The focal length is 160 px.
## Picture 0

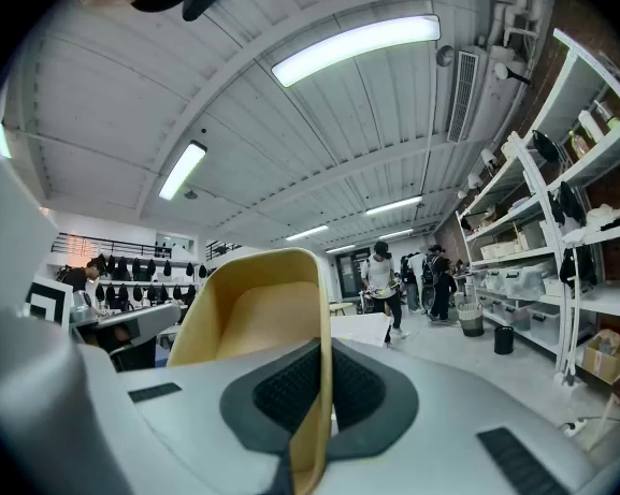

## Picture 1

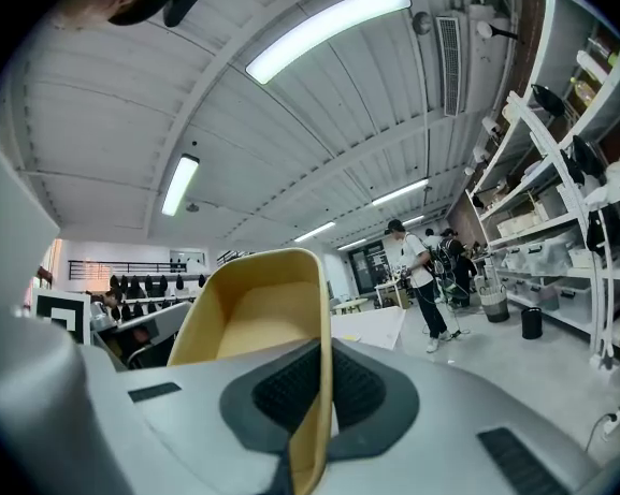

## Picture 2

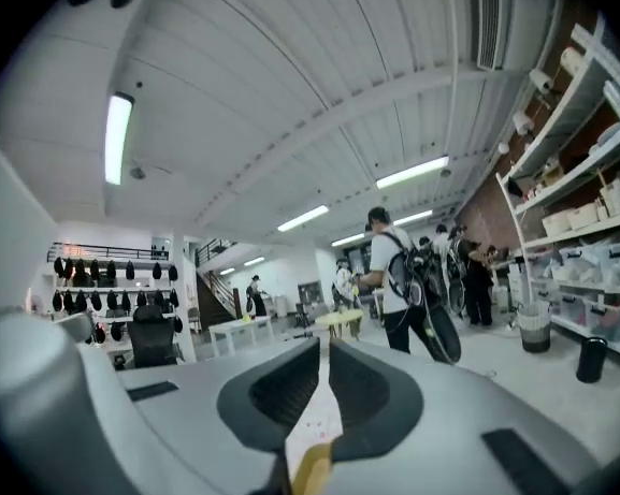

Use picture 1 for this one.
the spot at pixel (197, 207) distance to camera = 2.21 metres
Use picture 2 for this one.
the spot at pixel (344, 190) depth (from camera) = 3.38 metres
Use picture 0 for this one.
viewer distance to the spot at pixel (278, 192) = 3.05 metres
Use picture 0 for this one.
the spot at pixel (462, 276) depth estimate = 2.71 metres
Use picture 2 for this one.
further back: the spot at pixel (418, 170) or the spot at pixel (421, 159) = the spot at pixel (421, 159)
